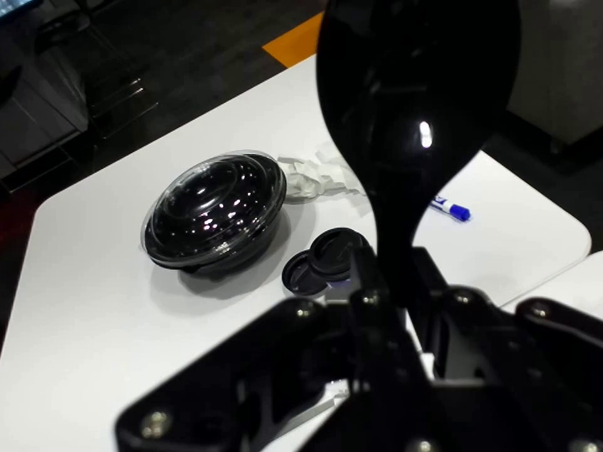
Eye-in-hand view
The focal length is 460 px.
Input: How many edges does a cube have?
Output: Twelve edges
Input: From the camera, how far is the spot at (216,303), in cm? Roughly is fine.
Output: 73
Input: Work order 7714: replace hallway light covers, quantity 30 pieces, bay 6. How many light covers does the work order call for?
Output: The work order calls for 30 pieces.
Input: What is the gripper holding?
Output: A black spoon-like utensil
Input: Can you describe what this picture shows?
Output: A gripper holds a black spoon-like utensil over a white table with a black bowl under a clear lid, two small round black items, some crumpled white material and a blue-capped marker.
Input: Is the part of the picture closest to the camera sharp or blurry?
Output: Somewhat blurry
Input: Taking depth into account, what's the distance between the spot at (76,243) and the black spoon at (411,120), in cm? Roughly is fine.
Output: 102
